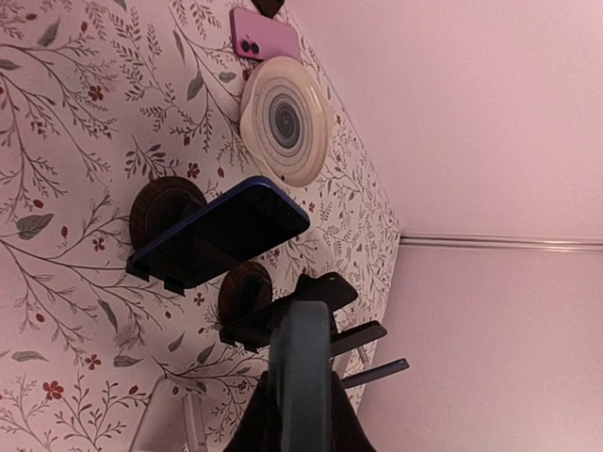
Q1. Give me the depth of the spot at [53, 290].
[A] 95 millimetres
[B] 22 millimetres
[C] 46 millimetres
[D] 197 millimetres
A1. [D]

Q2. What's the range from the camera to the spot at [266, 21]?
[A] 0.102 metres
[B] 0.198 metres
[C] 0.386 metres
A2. [C]

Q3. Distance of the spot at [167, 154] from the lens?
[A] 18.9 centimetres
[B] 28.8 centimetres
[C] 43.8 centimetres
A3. [B]

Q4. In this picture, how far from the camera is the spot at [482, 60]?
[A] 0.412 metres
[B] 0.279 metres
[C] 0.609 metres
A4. [A]

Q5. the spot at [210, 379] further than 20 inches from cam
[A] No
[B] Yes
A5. [A]

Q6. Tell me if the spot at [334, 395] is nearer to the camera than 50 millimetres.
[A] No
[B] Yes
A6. [A]

